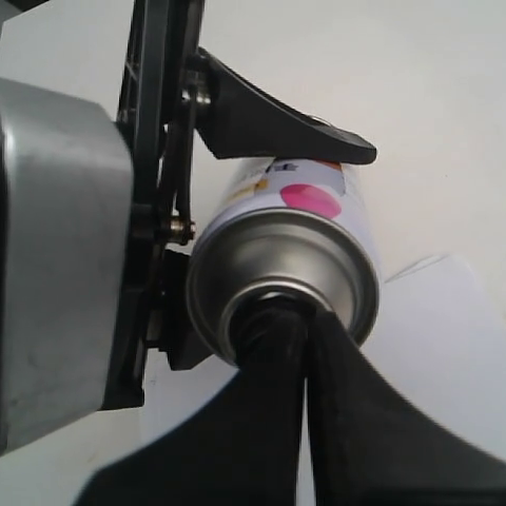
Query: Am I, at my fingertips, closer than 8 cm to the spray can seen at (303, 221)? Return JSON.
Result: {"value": true}
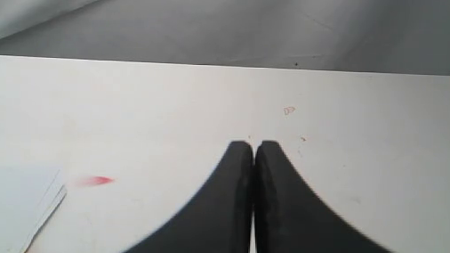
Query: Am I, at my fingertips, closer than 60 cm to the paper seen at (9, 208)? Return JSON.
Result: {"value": true}
